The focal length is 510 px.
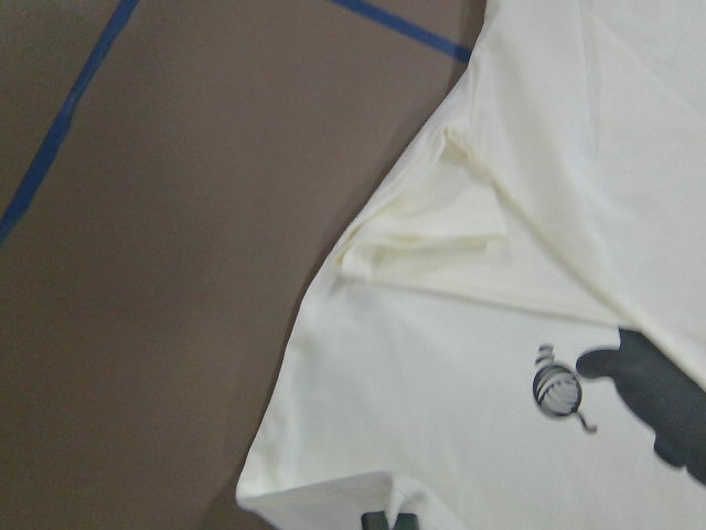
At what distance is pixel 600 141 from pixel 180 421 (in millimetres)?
310

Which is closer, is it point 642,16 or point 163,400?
point 163,400

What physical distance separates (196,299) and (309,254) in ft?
0.224

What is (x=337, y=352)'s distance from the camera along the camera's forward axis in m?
0.293

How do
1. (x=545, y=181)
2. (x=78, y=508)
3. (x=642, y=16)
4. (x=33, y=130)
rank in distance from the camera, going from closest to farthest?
(x=78, y=508), (x=33, y=130), (x=545, y=181), (x=642, y=16)

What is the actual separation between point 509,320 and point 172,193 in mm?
211

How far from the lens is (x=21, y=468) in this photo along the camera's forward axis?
0.264m

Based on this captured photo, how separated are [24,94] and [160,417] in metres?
0.197

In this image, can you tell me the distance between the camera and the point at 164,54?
0.303m

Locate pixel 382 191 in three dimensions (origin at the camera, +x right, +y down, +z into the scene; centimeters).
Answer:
(1.7, -4.6, 31.0)

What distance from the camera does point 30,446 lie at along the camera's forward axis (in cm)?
26.6

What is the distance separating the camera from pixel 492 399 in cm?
30.0

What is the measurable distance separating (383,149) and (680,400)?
0.239 meters

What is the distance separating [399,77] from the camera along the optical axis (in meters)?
0.322

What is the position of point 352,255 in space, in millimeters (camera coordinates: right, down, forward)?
(-1, -7, 303)

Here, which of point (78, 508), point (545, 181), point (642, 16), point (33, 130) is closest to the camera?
point (78, 508)

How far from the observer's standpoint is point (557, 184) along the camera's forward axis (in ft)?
1.072

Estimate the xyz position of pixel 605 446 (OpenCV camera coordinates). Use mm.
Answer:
(150, 106, 305)

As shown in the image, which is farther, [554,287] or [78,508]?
[554,287]

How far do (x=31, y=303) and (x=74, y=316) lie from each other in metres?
0.024

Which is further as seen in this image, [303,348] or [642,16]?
[642,16]

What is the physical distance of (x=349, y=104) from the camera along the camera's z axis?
0.315 meters

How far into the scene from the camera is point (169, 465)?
10.79 inches
